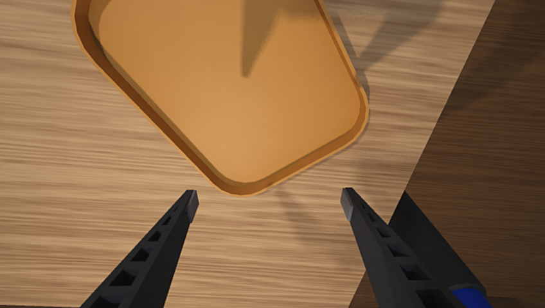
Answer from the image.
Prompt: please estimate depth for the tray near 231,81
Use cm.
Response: 21.5 centimetres

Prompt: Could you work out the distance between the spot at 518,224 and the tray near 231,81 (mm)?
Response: 1641 millimetres

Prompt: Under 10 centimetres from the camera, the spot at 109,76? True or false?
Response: false

